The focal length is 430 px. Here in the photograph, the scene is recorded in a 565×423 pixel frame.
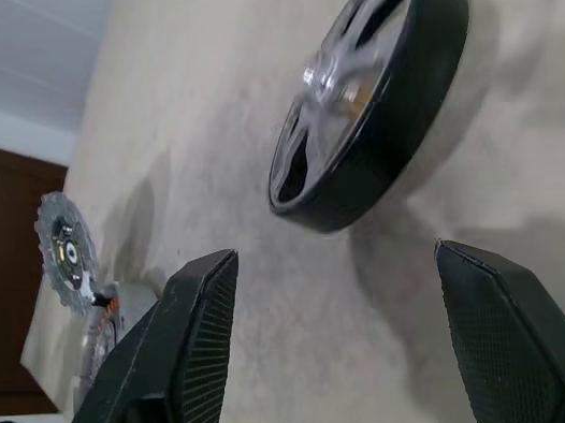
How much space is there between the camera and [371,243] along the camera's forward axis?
0.149 meters

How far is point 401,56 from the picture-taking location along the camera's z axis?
0.117 m

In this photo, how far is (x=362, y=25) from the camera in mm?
148

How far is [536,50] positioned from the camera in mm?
114

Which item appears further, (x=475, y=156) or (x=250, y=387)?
(x=250, y=387)

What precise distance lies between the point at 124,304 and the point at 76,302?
0.260 feet

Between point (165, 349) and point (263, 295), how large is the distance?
0.451ft

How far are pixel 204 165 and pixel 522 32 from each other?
21.8 cm

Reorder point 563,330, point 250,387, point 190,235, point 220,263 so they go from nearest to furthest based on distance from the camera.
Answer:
point 563,330
point 220,263
point 250,387
point 190,235

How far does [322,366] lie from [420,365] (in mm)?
47

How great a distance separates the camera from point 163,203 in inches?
13.69

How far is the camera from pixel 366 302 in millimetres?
144

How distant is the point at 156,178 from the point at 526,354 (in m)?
0.352

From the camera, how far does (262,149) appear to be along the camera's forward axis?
23.4cm

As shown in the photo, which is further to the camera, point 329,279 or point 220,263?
point 329,279

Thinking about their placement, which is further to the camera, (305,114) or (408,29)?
(305,114)

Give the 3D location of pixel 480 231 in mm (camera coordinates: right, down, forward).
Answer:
(55, 6, 116)

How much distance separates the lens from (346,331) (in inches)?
5.93

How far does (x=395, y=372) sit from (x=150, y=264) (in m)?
0.255

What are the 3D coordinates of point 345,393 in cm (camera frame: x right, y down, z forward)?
(2.2, 6.3, 14.4)

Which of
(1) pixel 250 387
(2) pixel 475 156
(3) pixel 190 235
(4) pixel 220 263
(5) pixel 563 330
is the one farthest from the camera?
(3) pixel 190 235

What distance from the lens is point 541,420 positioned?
0.060 meters

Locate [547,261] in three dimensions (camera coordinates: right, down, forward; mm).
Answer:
(64, 12, 99)
